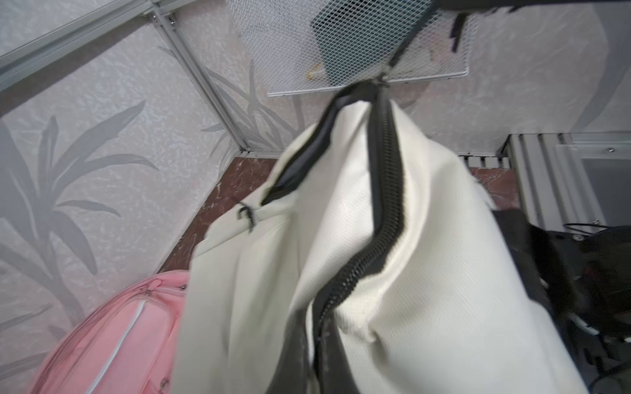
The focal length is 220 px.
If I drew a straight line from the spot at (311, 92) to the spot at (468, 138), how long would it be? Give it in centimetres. 37.6 centimetres
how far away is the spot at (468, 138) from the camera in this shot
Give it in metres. 0.502 metres
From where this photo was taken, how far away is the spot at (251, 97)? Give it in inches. 24.3 inches
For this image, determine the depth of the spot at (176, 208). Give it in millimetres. 592 millimetres
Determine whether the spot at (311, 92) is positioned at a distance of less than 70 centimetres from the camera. yep
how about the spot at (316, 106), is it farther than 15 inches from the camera yep
